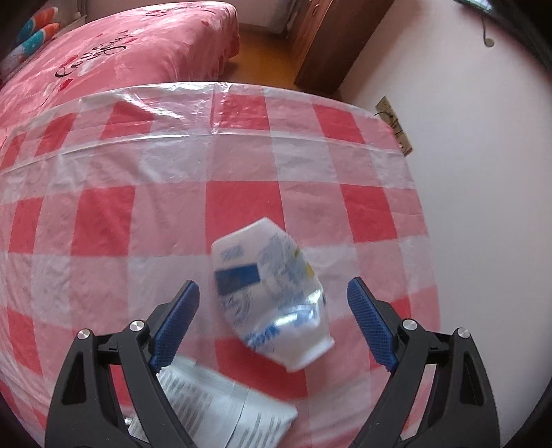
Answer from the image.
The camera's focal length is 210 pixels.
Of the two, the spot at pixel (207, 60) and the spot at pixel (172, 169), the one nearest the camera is the spot at pixel (172, 169).
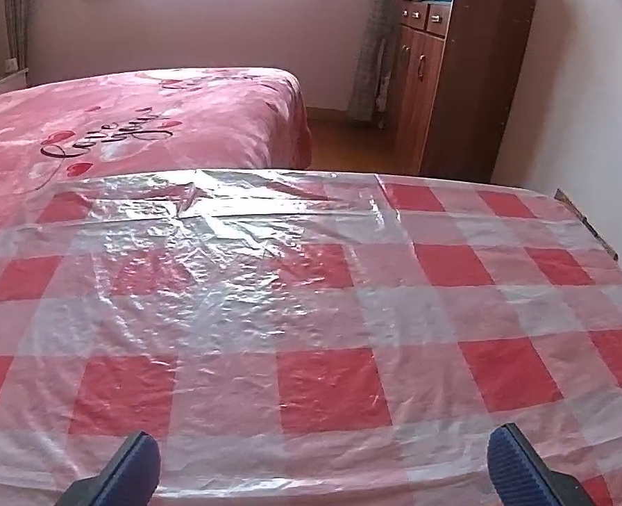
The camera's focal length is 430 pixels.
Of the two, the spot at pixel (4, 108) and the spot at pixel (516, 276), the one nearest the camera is the spot at pixel (516, 276).
